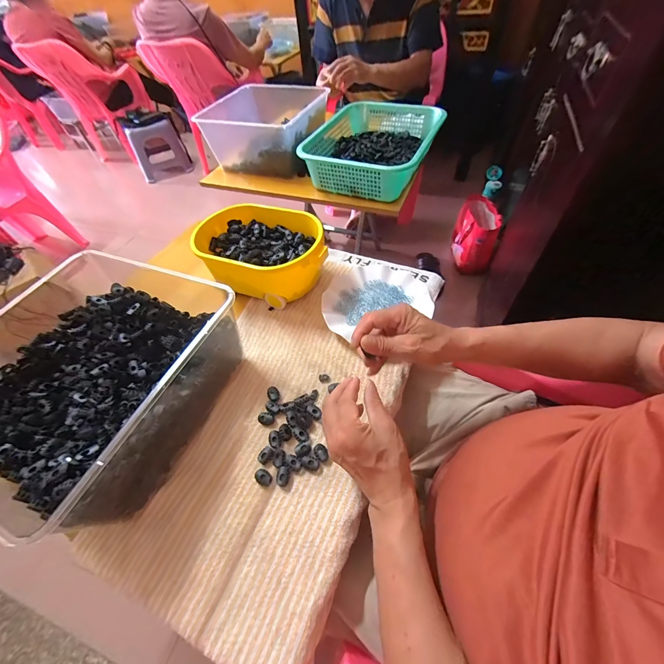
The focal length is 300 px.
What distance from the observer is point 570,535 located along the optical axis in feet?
0.738

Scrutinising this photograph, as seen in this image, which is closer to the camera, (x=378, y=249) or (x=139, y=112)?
(x=378, y=249)

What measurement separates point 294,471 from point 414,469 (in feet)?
0.559

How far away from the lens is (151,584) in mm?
326

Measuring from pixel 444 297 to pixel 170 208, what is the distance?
1.885 meters

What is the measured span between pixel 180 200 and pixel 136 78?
87.5 cm

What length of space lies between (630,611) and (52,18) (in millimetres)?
2871

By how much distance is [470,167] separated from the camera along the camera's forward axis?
178.7cm

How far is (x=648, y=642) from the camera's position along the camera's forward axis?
166mm

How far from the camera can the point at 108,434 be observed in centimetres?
34.5

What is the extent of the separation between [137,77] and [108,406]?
2673mm

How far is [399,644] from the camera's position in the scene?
244 millimetres

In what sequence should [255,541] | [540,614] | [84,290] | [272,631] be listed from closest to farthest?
1. [540,614]
2. [272,631]
3. [255,541]
4. [84,290]

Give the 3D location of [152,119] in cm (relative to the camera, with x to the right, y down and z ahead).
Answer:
(-109.3, -129.3, 184.4)

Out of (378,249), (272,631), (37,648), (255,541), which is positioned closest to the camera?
(272,631)

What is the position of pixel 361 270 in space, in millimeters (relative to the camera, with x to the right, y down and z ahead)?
(57, -116, 576)

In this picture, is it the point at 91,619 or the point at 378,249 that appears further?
the point at 378,249

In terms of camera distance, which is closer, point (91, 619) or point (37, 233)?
point (91, 619)

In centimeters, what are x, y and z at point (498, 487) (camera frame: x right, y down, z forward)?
(15.5, 14.5, 28.3)

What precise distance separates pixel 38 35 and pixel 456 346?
2711mm

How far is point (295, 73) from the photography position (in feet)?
6.145

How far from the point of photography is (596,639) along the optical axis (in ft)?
0.604

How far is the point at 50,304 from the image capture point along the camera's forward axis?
4.019 feet
